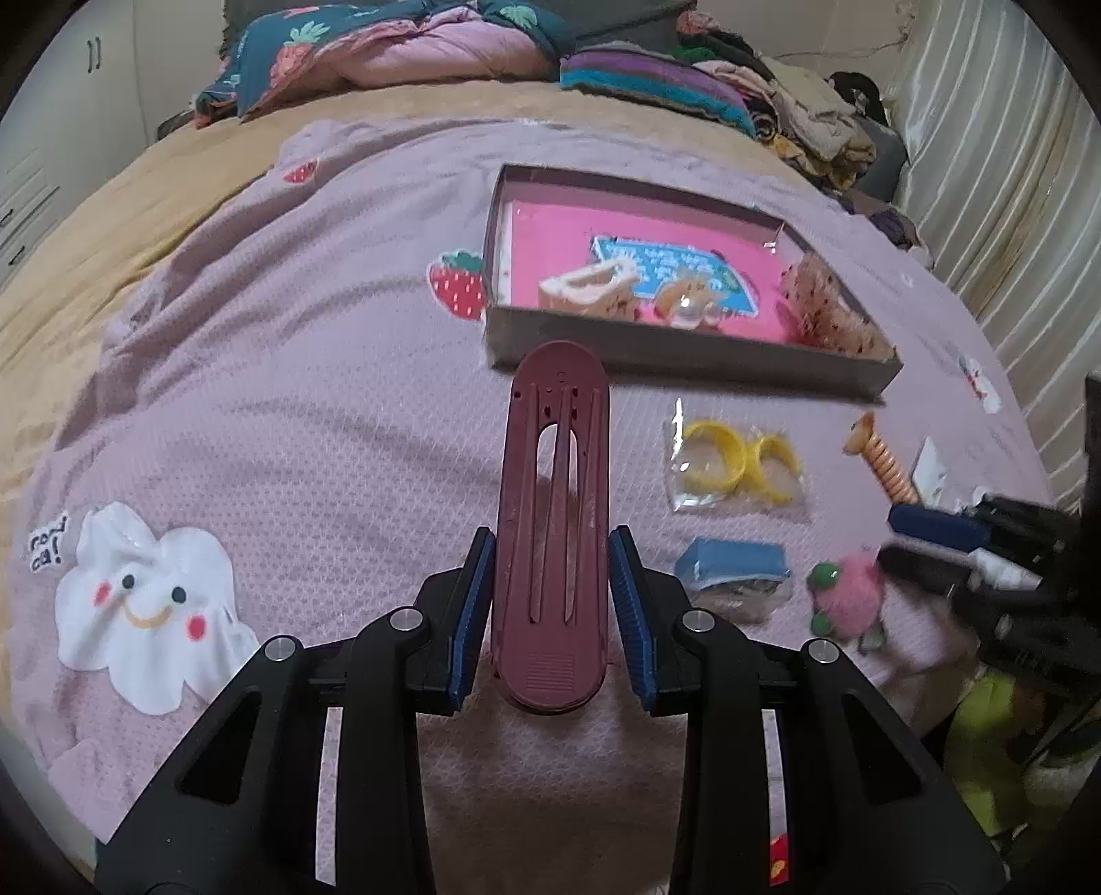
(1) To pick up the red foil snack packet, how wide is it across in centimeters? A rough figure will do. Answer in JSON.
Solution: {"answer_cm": null}
